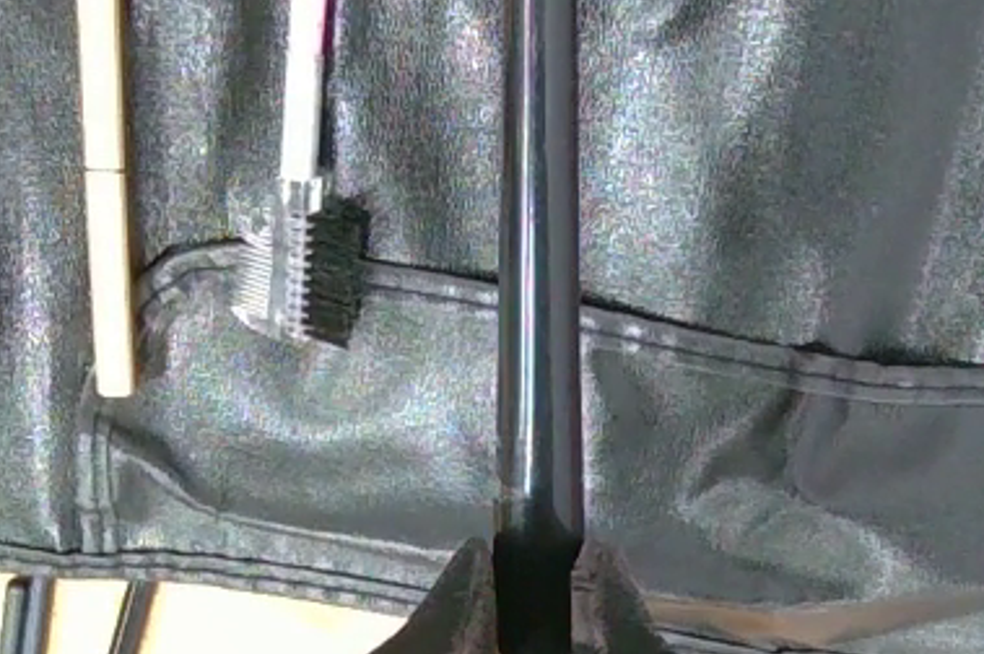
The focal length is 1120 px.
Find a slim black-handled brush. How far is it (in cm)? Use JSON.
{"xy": [536, 307], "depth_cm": 13.2}
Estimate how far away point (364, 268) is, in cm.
19.3
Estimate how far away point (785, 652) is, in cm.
22.1
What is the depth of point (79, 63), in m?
0.184
